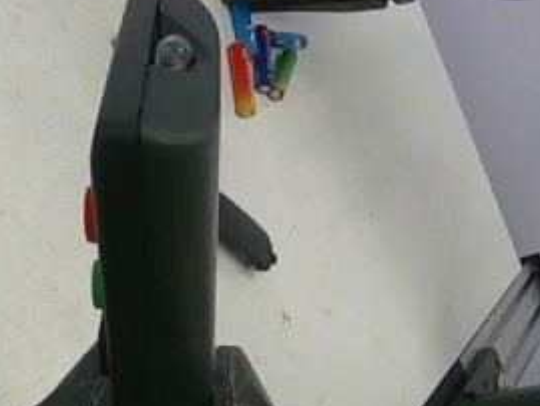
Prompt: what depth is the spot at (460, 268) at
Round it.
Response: Measured from the camera, the spot at (460, 268) is 26 in away.

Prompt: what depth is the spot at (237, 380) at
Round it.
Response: Measured from the camera, the spot at (237, 380) is 5 in away.

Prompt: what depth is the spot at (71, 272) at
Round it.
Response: Measured from the camera, the spot at (71, 272) is 12 in away.

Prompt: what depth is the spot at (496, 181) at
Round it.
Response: Measured from the camera, the spot at (496, 181) is 32 in away.

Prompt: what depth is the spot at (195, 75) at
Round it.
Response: Measured from the camera, the spot at (195, 75) is 4 in away.

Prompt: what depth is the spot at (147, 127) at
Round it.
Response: Measured from the camera, the spot at (147, 127) is 3 in away.

